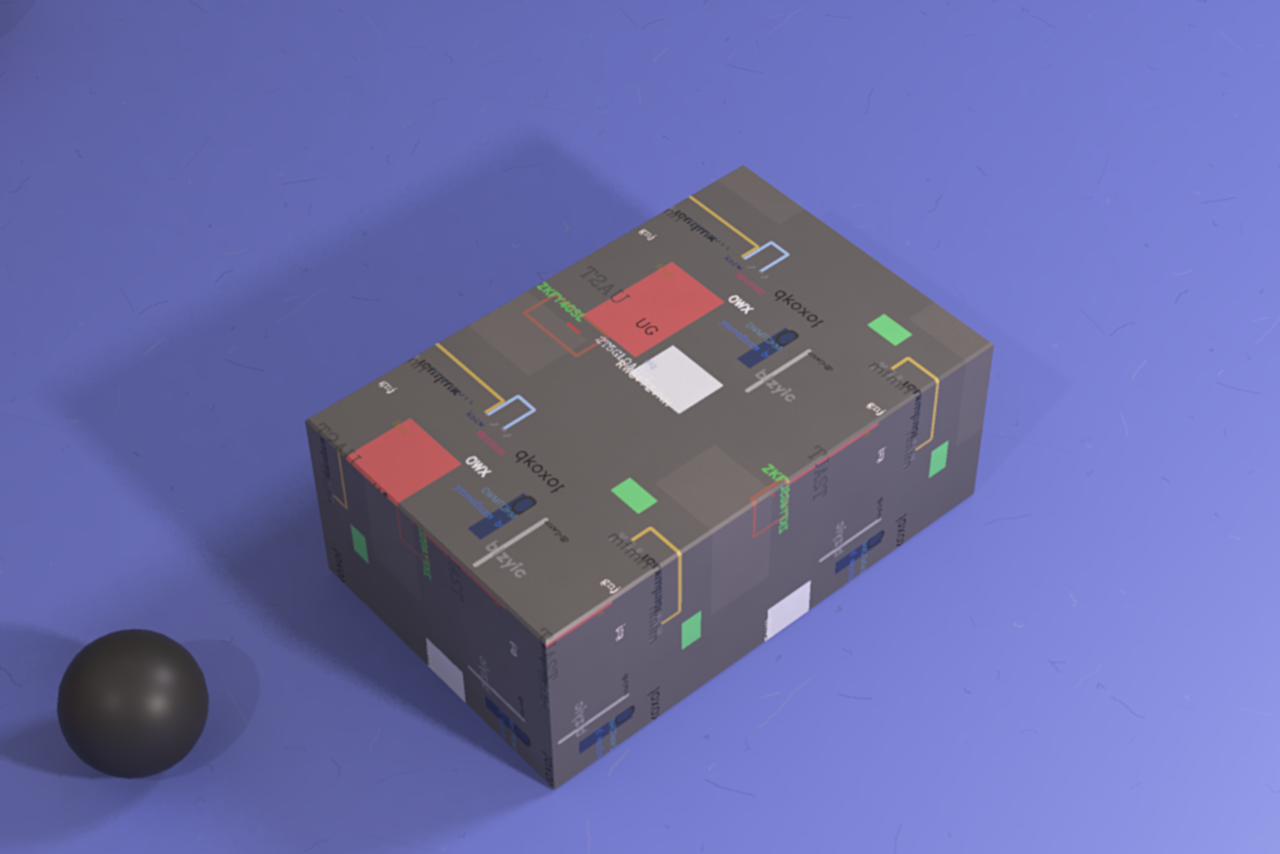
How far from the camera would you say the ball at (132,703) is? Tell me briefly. 621 mm or so.
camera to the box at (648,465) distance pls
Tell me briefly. It's about 638 mm away.
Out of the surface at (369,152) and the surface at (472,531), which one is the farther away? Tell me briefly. That's the surface at (369,152).
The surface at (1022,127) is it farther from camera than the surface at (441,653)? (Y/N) Y
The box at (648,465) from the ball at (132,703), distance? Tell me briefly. About 148 mm, straight-line.
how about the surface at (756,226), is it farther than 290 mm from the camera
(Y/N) Y
